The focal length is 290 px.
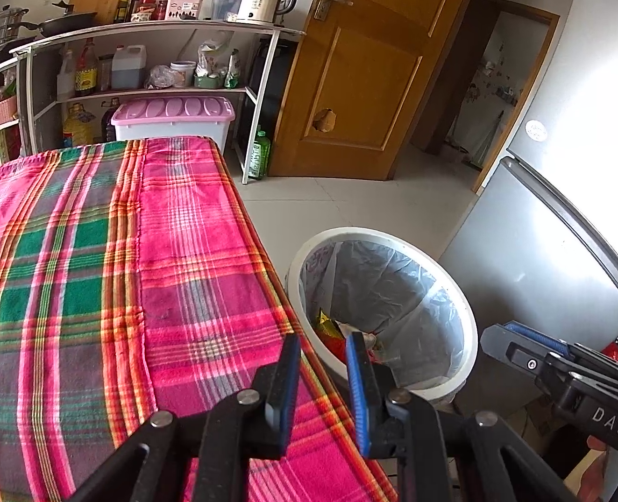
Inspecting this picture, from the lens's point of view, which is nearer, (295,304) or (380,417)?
(380,417)

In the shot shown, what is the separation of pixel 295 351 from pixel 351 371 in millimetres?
22

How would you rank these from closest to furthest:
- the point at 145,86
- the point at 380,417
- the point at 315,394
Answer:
the point at 380,417
the point at 315,394
the point at 145,86

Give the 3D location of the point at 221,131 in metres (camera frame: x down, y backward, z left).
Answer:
(-0.500, -1.093, 0.367)

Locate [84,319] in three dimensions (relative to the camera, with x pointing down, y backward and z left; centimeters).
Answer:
(4.6, -15.5, 16.2)

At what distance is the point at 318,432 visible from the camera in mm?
148

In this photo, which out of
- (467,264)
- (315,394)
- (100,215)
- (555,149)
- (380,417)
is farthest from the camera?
(467,264)

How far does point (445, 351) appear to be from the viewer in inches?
12.94

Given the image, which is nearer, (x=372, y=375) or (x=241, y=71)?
(x=372, y=375)

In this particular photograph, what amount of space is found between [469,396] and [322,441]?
2.419 ft

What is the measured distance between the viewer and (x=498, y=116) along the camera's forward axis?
8.923 ft

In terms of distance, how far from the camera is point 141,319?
171 mm

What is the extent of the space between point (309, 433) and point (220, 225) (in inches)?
7.71

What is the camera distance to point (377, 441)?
61mm

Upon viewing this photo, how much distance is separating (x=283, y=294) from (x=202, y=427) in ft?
0.527

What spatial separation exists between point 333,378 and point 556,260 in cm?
53.8

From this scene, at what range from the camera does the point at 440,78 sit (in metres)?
2.142

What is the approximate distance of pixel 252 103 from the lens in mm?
1212

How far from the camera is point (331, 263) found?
0.391 metres

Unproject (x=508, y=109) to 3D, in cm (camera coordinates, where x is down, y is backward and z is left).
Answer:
(-181.4, -262.4, -244.4)

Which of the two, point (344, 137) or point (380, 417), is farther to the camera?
point (344, 137)

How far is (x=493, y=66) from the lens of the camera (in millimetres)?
2215

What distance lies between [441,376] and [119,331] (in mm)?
321
